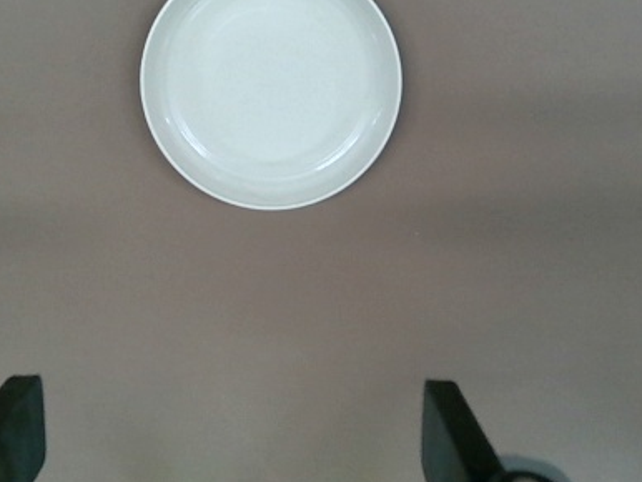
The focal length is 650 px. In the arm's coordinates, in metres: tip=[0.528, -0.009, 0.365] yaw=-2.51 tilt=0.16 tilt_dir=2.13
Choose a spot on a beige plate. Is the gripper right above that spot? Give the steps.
Beige plate: at (273, 80)
Spot straight below the gripper: (268, 110)
Gap right in the image ≈ 0.005 m
Gap up in the image ≈ 0.024 m
Image right, in the arm's axes = (cos(yaw), sin(yaw)) = (cos(-2.51), sin(-2.51)) = (-0.807, -0.590)
Image up, in the arm's axes = (-sin(yaw), cos(yaw)) = (0.590, -0.807)
Move = gap right × image right + gap up × image up = 0.005 × (-0.807, -0.590) + 0.024 × (0.590, -0.807) = (0.010, -0.022) m
New position = tip + move = (0.528, -0.009) + (0.010, -0.022) = (0.538, -0.031) m
Length of the move = √(0.010² + (-0.022)²) = 0.024 m
Lined up (within 0.02 m)? 0.024 ≥ 0.02, so no
